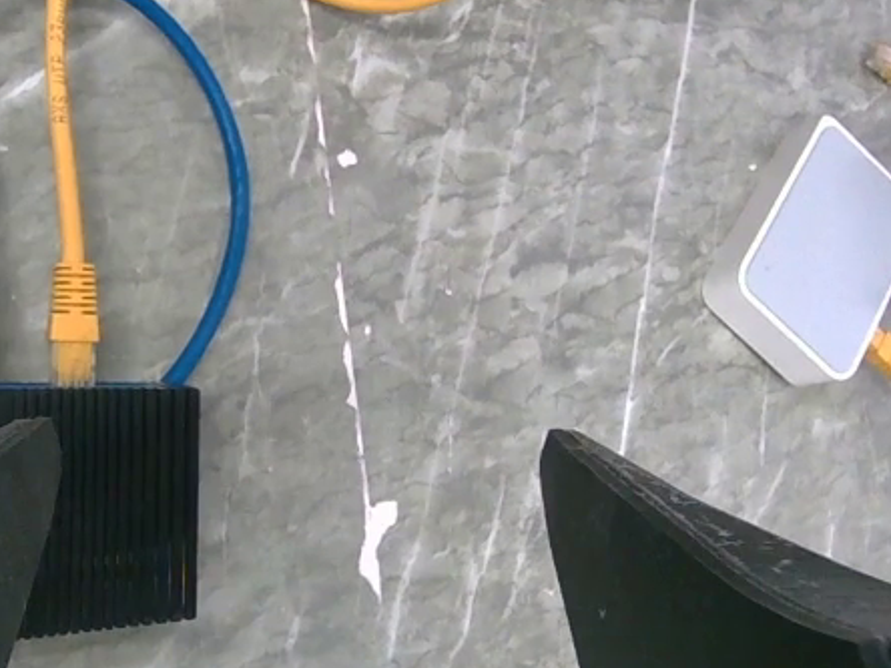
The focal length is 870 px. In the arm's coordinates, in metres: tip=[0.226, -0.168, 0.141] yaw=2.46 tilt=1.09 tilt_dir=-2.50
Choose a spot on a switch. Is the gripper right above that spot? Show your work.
Switch: at (107, 500)
Going straight down, the gripper lands at: (156, 455)
Offset right in the picture ≈ -0.012 m
Offset up in the picture ≈ -0.012 m
Picture right, in the arm's axes = (cos(yaw), sin(yaw)) = (cos(2.46), sin(2.46)) = (-0.777, 0.630)
Picture up, in the arm's axes = (-sin(yaw), cos(yaw)) = (-0.630, -0.777)
Move = offset right * picture right + offset up * picture up = -0.012 * (-0.777, 0.630) + (-0.012) * (-0.630, -0.777) = (0.017, 0.002) m
Target = tip + move = (0.226, -0.168) + (0.017, 0.002) = (0.243, -0.166) m
Length of the move = sqrt(0.017^2 + 0.002^2) = 0.017 m
Lined up (within 0.02 m)? 0.017 < 0.02, so yes
